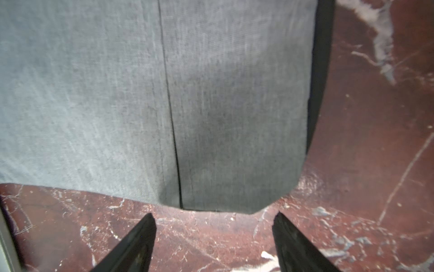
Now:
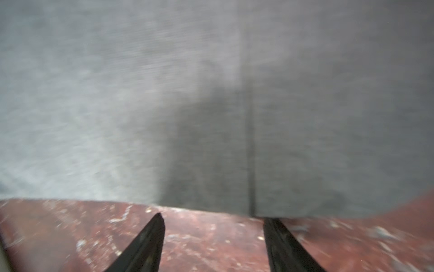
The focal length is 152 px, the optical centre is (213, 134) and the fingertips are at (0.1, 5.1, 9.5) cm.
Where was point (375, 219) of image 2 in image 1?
[316, 201]
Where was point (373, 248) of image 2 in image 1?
[317, 225]
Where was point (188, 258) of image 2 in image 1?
[174, 238]
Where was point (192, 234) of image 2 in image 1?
[177, 218]
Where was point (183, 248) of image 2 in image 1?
[170, 230]
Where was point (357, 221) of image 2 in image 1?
[303, 202]
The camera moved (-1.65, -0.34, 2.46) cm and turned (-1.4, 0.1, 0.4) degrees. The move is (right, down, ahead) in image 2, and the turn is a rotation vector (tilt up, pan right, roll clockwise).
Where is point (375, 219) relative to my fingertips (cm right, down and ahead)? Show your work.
Same point in image 1: (316, 201)
Lens distortion: small
With the camera's turn undone = (316, 201) rotated by (1.4, -0.1, -0.4) degrees = (315, 196)
Shift in x = 315 - 375 = -60 px
Pixels from centre = 315 - 213 = 102 px
Depth = (focal length * move right - pixels from centre * move ahead) / shift = (152 * (-1.65) - 102 * 2.46) / (-60) = (-250.8 - 250.92) / (-60) = -501.72 / (-60) = 8.4 cm
Right of the camera ~ 8.9 cm
Down from the camera ~ 4.4 cm
Offset = (right, down, depth) - fingertips = (8.9, 4.4, 8.4) - (0.1, 5.1, 9.5) = (8.8, -0.7, -1.1) cm
Between the fingers? no
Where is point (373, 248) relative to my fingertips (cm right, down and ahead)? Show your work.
Same point in image 1: (317, 225)
Lens distortion: small
With the camera's turn undone = (317, 225) rotated by (1.4, -0.1, -0.4) degrees = (316, 219)
Shift in x = 316 - 373 = -57 px
Pixels from centre = 316 - 213 = 103 px
Depth = (focal length * move right - pixels from centre * move ahead) / shift = (152 * (-1.65) - 103 * 2.46) / (-57) = (-250.8 - 253.38) / (-57) = -504.18 / (-57) = 8.8 cm
Right of the camera ~ 9.3 cm
Down from the camera ~ 6.2 cm
Offset = (right, down, depth) - fingertips = (9.3, 6.2, 8.8) - (0.1, 5.1, 9.5) = (9.2, 1.1, -0.7) cm
Between the fingers? no
